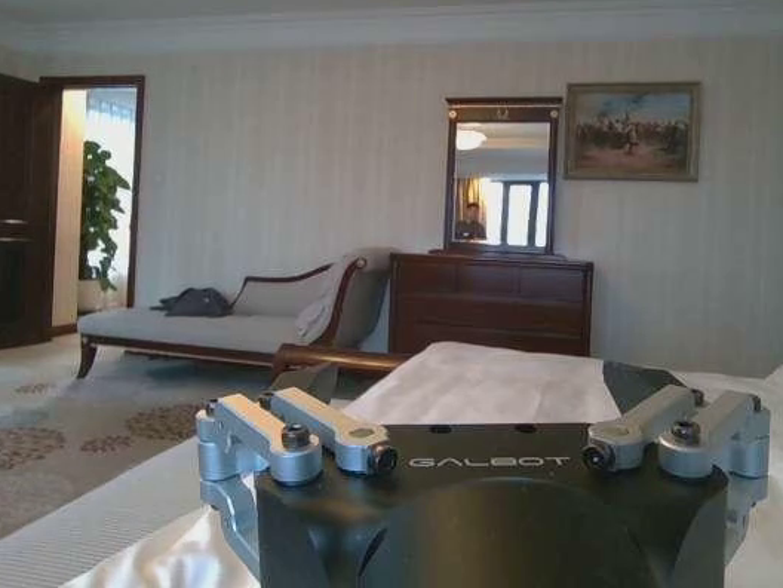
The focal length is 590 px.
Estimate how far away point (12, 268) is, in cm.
414.4
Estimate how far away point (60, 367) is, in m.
3.62
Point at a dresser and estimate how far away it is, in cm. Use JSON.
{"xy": [490, 300], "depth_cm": 321.1}
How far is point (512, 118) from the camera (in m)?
3.60
